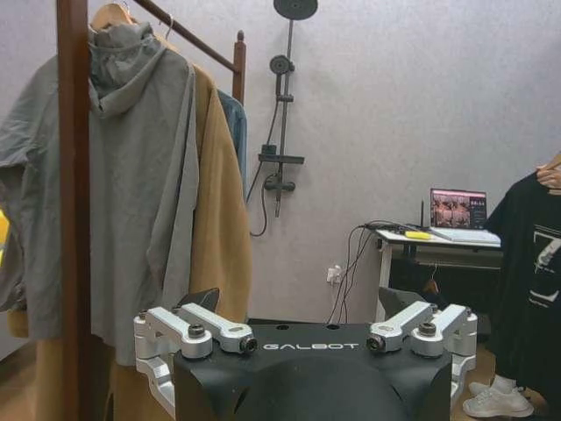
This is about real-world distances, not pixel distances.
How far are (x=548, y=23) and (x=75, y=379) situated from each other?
285.2 centimetres

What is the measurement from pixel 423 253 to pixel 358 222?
528mm

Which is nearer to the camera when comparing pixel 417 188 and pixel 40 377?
pixel 40 377

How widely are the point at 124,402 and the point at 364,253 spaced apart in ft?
5.441

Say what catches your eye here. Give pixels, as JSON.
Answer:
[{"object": "garment", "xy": [526, 262]}]

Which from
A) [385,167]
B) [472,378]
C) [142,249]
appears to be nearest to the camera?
[142,249]

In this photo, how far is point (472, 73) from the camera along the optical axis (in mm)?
2094

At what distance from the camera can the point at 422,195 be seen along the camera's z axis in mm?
2181

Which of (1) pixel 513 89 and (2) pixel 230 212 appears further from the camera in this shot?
(1) pixel 513 89

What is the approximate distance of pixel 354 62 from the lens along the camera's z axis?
6.888ft

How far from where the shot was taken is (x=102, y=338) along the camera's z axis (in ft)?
2.522

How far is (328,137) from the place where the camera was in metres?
2.151

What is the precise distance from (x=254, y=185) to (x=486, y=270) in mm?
1376

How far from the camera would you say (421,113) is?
212.6cm

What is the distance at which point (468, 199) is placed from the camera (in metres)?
2.003

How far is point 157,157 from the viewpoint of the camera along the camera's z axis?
67.2cm

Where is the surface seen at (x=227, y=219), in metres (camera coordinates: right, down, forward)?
(-0.119, 0.012, 0.754)

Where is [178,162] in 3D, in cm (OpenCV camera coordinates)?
(-19.6, -9.8, 65.3)
